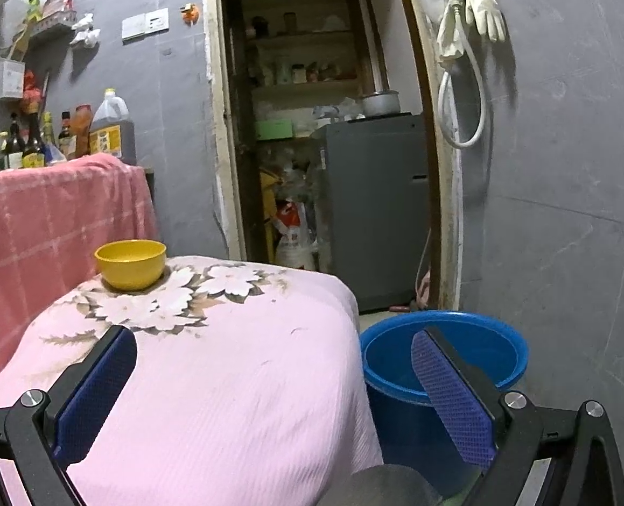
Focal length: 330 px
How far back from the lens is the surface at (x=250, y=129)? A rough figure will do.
Around 171 centimeters.
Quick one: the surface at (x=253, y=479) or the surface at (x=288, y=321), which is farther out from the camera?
The surface at (x=288, y=321) is further away.
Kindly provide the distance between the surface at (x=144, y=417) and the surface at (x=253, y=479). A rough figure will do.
Just about 11 centimeters.
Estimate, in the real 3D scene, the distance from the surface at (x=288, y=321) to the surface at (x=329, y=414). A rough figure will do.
Looks like 16 centimeters.
